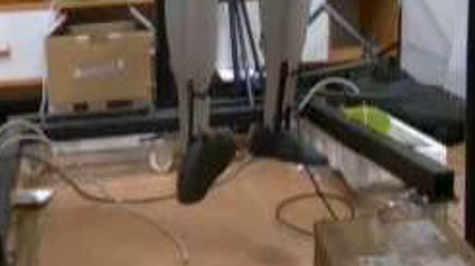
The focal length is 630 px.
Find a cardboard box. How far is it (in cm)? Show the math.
Location: (99, 62)
Edges: (49, 67), (151, 62)
Apparent size = √((151 - 49)² + (67 - 62)²) = 102 px
True size ≈ 34.1 cm
Depth = focal length · true size / apparent size = 630 · 34.1 / 102 = 210.6 cm
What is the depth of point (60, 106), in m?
2.123
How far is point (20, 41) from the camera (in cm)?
220.8
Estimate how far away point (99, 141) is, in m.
1.919
